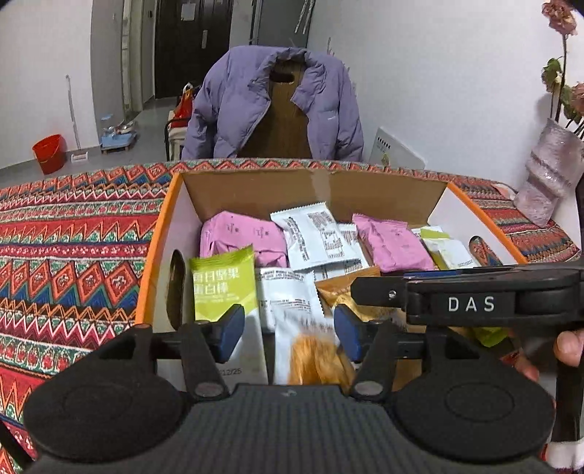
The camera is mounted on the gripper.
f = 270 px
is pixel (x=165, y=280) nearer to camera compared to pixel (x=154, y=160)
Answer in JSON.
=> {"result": true}
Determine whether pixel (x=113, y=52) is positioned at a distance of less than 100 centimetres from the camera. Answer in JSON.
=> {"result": false}
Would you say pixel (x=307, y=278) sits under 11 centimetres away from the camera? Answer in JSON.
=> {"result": false}
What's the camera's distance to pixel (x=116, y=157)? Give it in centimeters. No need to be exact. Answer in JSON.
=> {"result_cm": 197}
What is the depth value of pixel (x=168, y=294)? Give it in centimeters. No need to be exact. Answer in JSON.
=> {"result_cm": 16}
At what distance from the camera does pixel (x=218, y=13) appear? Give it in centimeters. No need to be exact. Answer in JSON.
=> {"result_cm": 294}
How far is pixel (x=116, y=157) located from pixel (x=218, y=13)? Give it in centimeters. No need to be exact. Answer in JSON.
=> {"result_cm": 293}
